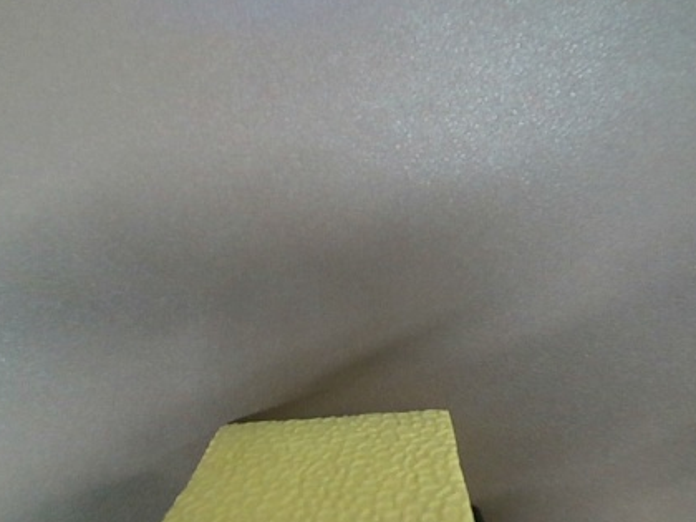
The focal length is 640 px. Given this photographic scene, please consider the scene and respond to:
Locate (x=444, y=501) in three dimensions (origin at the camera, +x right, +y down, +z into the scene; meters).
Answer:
(0.018, 0.045, 0.117)

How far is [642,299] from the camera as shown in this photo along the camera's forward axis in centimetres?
15.6

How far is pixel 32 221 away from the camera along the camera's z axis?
16.1 cm

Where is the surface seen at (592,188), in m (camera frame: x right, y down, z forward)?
(0.059, -0.018, 0.154)

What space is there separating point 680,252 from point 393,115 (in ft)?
0.257

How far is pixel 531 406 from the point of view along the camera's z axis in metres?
0.161

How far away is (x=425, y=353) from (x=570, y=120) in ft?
0.219

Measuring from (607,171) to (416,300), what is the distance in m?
0.056

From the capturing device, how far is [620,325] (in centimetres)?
15.7

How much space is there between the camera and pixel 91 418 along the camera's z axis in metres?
0.166

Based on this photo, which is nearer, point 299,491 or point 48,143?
point 299,491

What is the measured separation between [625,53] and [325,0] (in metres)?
0.071

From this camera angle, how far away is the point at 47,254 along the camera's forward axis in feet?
0.530

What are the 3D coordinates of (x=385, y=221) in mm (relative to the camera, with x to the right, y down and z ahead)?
(9, -10, 157)

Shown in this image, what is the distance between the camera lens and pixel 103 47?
155mm

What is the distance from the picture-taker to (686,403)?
0.159 meters

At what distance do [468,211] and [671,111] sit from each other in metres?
0.054

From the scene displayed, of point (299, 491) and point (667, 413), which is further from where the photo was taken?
point (667, 413)

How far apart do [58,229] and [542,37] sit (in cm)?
12.5

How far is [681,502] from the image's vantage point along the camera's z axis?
162 mm

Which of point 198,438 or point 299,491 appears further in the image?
point 198,438
